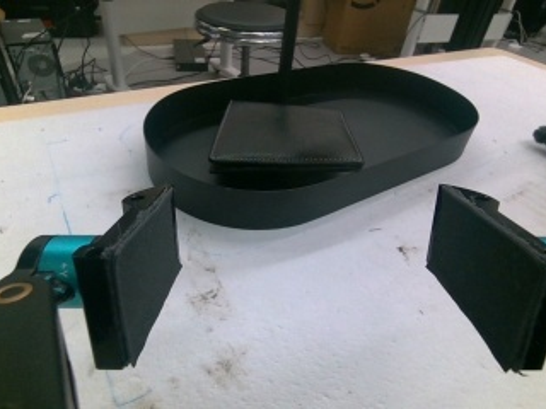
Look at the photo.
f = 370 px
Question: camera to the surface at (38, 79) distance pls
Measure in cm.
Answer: Roughly 133.4 cm from the viewpoint.

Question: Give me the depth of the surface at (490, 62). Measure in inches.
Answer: The depth is 21.8 in.

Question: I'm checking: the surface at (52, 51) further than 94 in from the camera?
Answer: No.

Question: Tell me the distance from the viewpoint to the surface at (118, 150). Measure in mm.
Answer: The surface at (118, 150) sits about 278 mm away.

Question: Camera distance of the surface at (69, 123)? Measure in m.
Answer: It's roughly 0.301 m from the lens.

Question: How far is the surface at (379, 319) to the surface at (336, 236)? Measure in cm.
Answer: Straight line: 6.0 cm.

